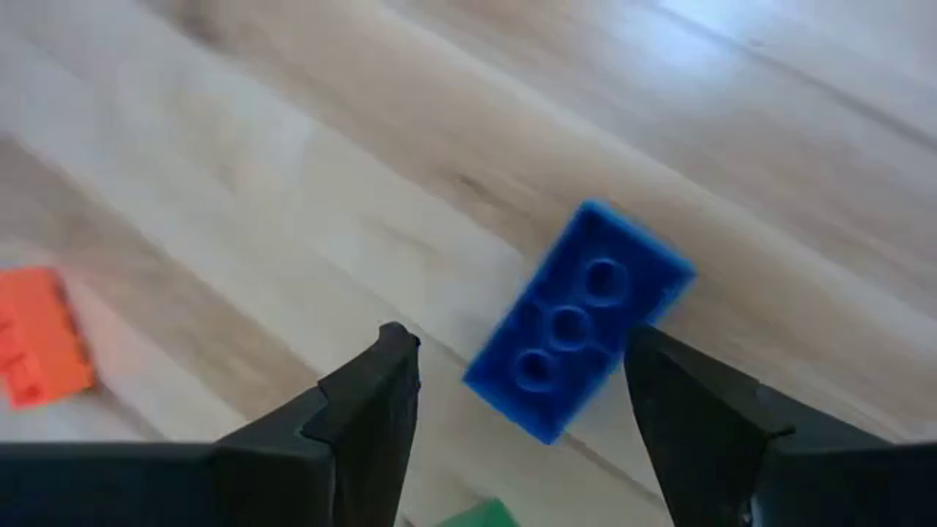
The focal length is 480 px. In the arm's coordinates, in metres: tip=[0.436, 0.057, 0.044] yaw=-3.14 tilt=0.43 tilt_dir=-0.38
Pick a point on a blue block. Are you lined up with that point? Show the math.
Blue block: pixel (577, 340)
Going straight down, the gripper lands at: (547, 320)
Offset right in the picture ≈ 0.008 m
Offset up in the picture ≈ -0.004 m
Picture right, in the arm's axes = (cos(yaw), sin(yaw)) = (cos(-3.14), sin(-3.14)) = (-1.000, -0.002)
Picture up, in the arm's axes = (-sin(yaw), cos(yaw)) = (0.002, -1.000)
Move = offset right · picture right + offset up · picture up = 0.008 · (-1.000, -0.002) + (-0.004) · (0.002, -1.000) = (-0.008, 0.004) m
Goal = tip + move = (0.436, 0.057) + (-0.008, 0.004) = (0.428, 0.061) m
Length of the move = √((-0.008)² + 0.004²) = 0.009 m
Lined up (within 0.02 m)? 0.009 < 0.02, so yes
